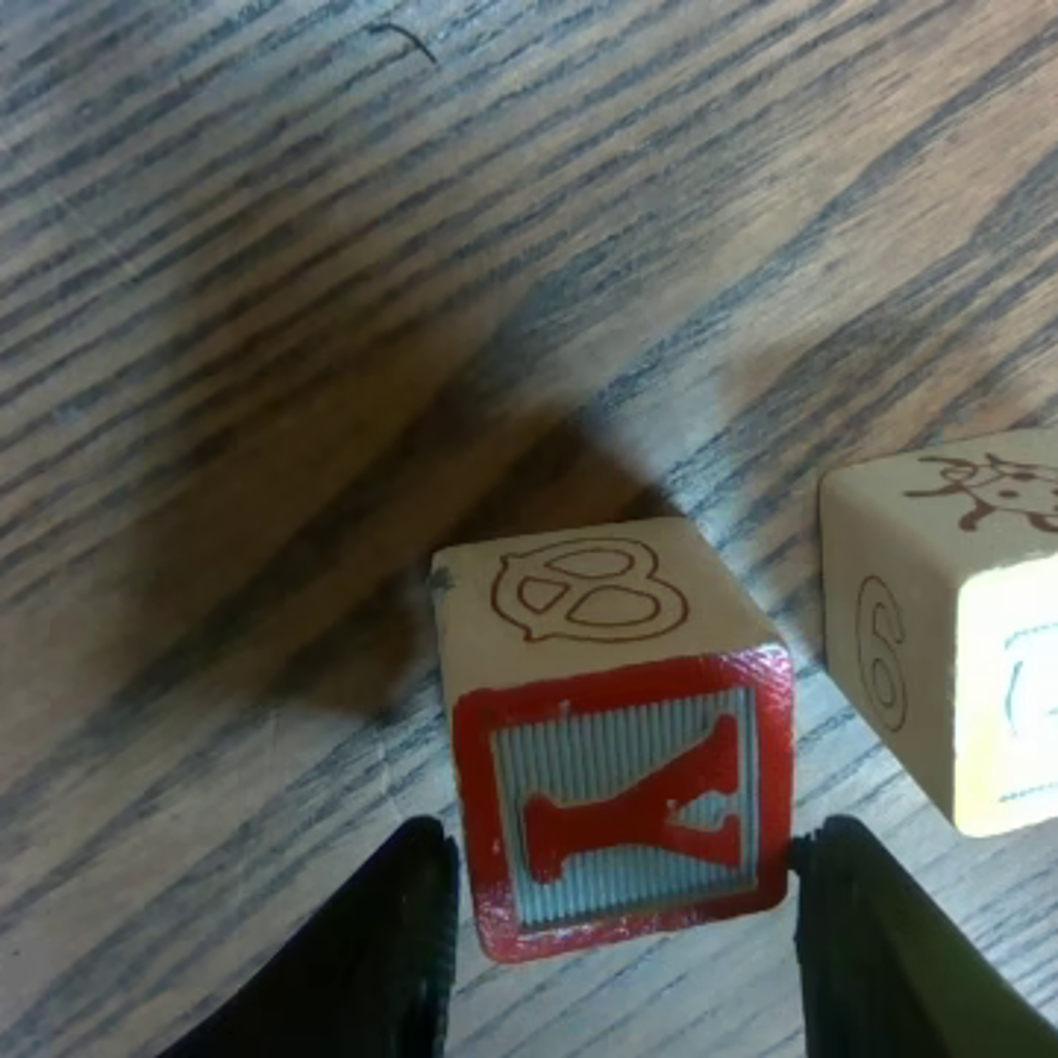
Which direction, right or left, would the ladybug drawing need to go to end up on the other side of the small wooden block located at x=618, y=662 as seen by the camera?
Left.
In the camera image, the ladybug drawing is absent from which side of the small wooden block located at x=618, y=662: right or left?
Left.
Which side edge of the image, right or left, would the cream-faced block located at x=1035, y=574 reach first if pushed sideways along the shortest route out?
Right.
